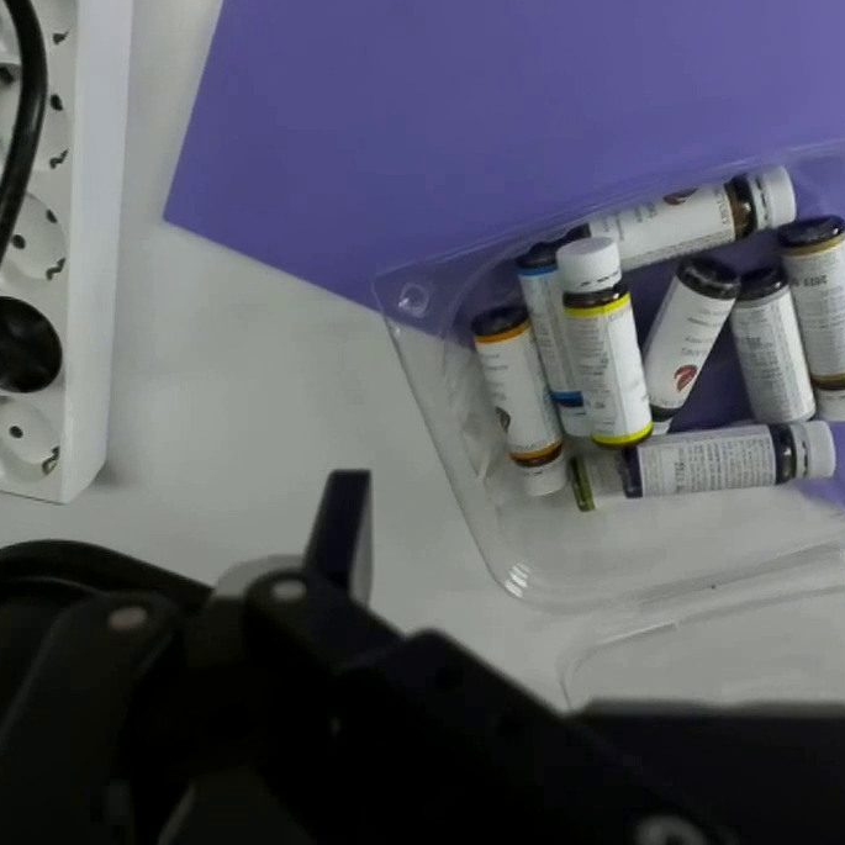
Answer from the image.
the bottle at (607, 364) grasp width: 2.6 cm
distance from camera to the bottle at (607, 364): 32.7 cm
